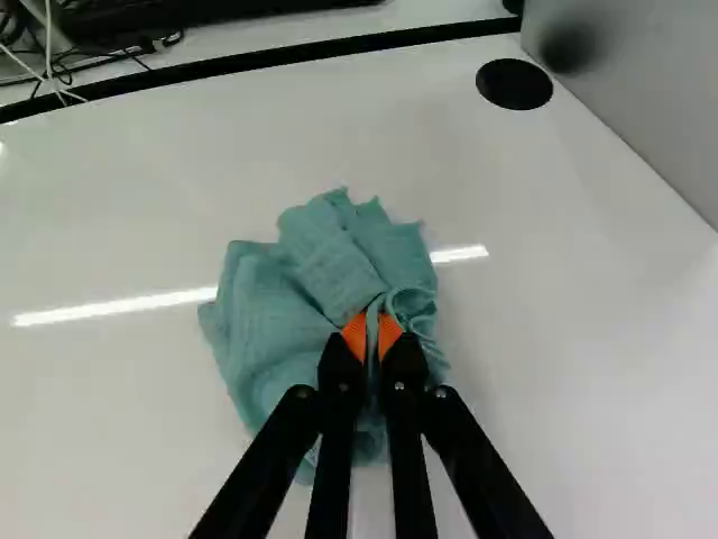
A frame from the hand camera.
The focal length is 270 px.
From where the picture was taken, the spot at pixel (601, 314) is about 21.5 cm away.
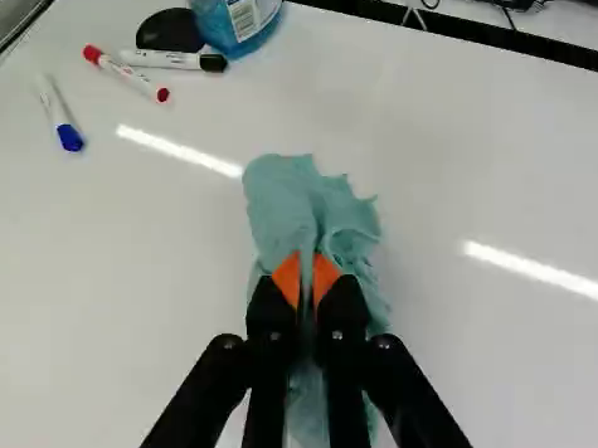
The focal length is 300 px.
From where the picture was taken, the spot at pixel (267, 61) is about 34.3 cm away.
